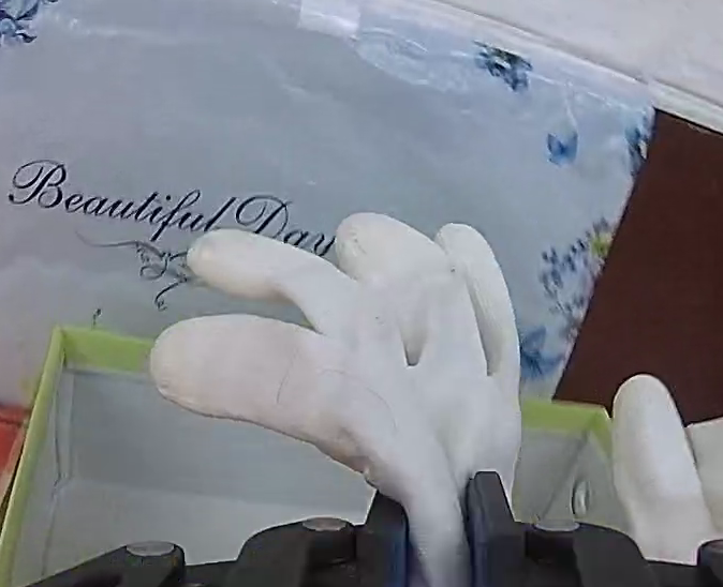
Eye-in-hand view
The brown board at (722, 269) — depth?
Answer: 18.2 in
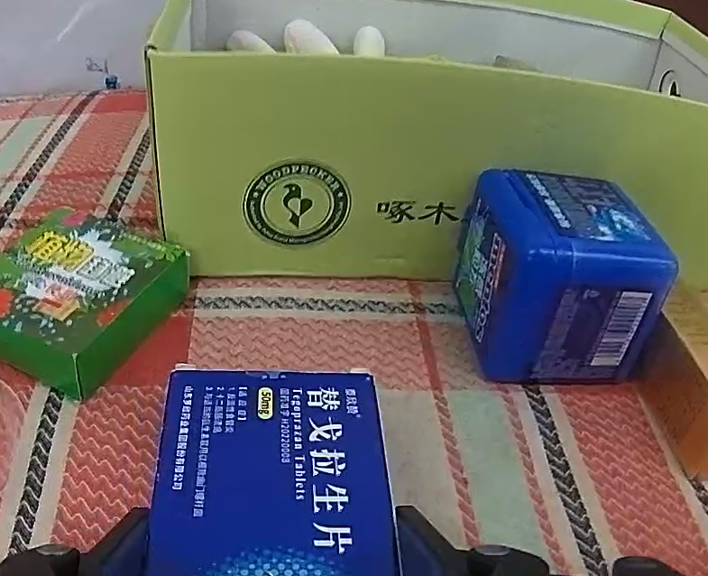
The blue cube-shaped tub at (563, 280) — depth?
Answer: 7.5 in
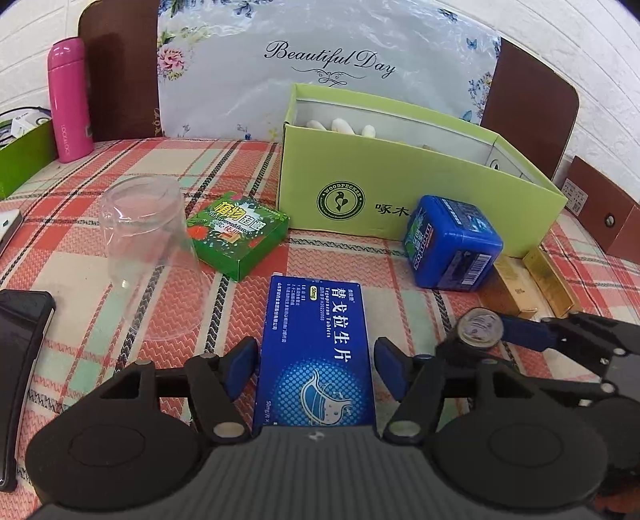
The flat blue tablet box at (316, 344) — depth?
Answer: 5.5 in
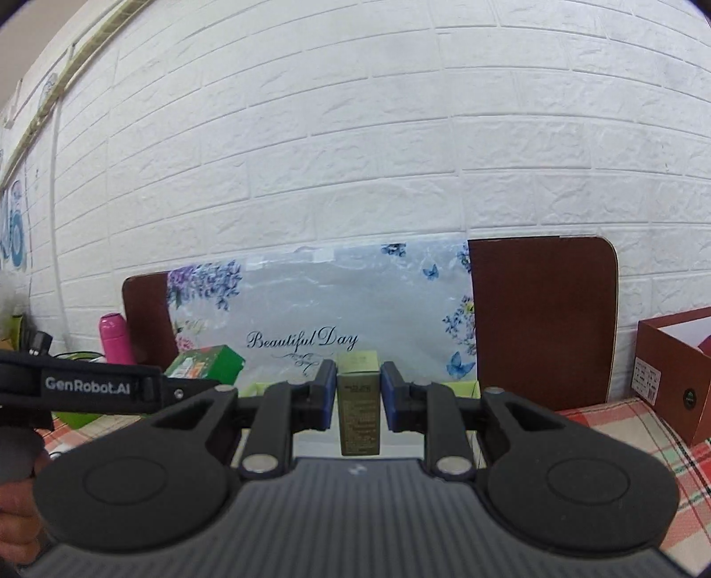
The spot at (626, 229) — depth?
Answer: 13.6 in
